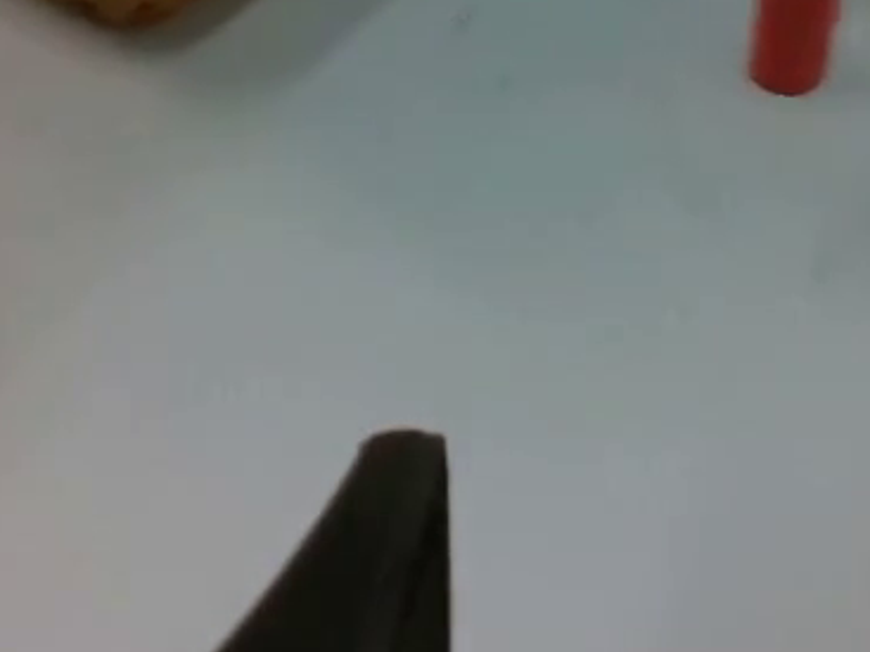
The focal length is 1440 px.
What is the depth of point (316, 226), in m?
0.49
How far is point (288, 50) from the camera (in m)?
0.55
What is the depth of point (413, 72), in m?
0.54
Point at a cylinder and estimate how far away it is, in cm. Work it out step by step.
Position in the image: (790, 32)
Opposite edges: (758, 3), (838, 13)
Apparent size = √((838 − 758)² + (13 − 3)²) = 81 px
Actual size ≈ 2.7 cm
Depth = focal length × actual size / apparent size = 1440 × 2.7 / 81 = 48.0 cm
